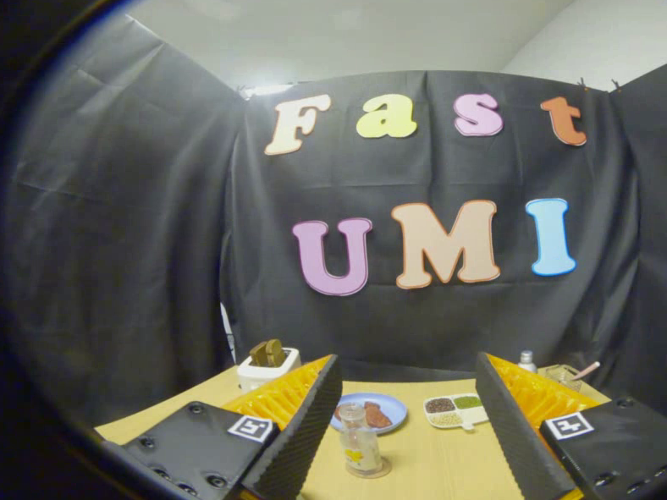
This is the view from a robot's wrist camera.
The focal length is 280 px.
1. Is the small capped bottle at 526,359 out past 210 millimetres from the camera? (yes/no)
Yes.
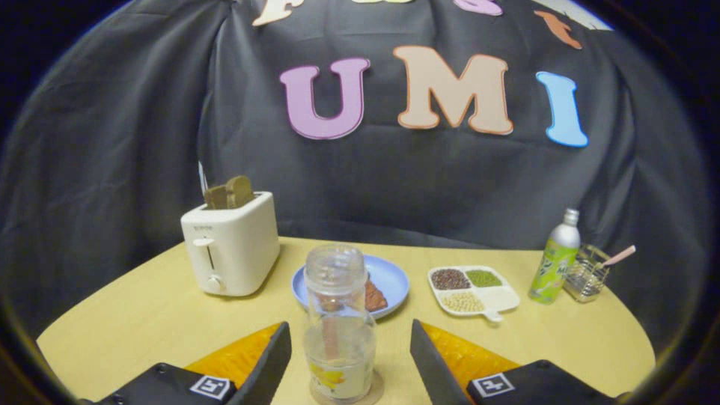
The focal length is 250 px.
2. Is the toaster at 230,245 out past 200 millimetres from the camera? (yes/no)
Yes.
